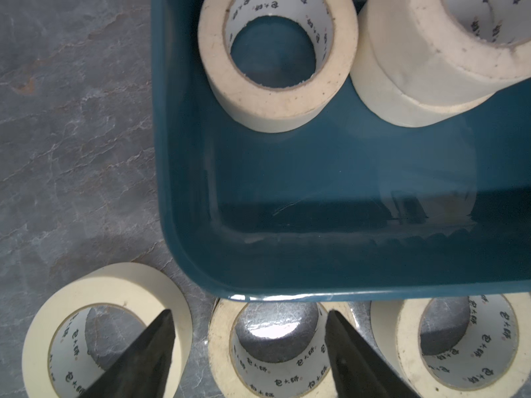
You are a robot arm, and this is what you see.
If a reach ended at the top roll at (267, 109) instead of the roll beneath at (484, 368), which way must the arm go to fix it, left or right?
right
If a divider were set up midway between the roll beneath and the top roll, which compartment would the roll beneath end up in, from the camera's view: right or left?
right
